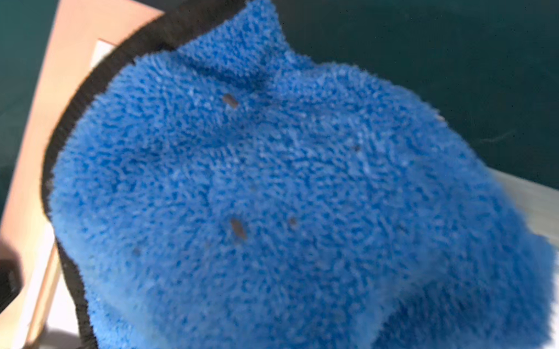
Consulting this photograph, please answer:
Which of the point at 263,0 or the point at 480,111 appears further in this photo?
the point at 480,111

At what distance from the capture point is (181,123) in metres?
0.086

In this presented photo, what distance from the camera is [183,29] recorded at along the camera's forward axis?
3.46 inches

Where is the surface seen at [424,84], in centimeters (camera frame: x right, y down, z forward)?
(5.3, -3.2, 14.7)

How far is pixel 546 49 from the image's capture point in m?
0.145

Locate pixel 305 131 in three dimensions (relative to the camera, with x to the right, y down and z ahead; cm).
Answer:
(0.6, -0.9, 8.7)

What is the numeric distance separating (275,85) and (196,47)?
0.84 inches

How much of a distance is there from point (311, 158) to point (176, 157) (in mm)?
31

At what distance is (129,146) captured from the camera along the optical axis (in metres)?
0.083

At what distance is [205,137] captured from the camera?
0.086 meters

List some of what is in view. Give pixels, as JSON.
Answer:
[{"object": "cloth", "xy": [277, 218]}]

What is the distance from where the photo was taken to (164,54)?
3.41 inches

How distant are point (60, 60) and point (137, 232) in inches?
3.61

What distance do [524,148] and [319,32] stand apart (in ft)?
0.281

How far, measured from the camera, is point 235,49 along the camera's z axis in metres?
0.091

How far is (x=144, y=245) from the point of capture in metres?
0.079

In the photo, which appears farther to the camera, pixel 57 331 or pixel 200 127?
pixel 57 331

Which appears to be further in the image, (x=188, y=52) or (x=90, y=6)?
(x=90, y=6)
